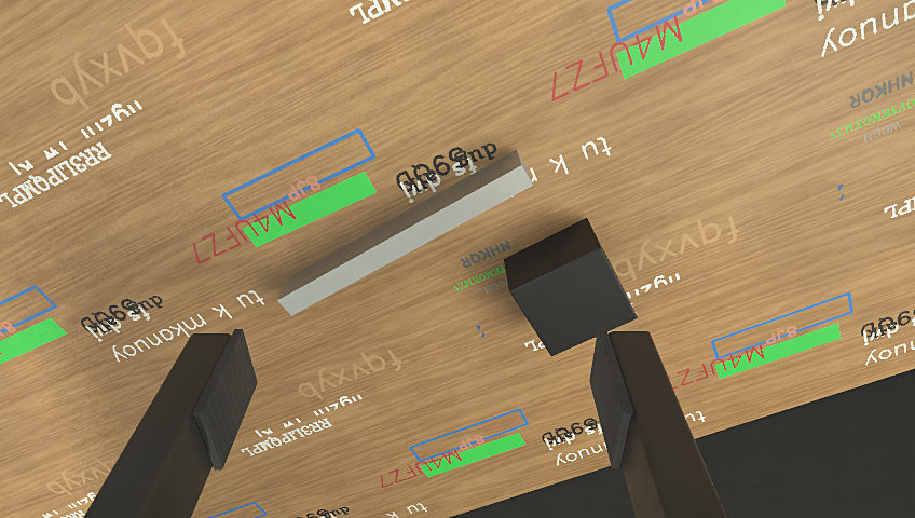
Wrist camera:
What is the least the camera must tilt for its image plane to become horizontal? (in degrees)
30

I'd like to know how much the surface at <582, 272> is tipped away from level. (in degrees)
0

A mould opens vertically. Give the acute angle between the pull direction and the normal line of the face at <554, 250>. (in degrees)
90

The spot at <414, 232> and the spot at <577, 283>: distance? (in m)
0.078

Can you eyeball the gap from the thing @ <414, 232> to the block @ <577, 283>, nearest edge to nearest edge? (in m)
0.037

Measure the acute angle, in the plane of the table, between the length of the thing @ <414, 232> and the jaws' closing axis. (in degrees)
30

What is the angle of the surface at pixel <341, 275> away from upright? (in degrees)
90

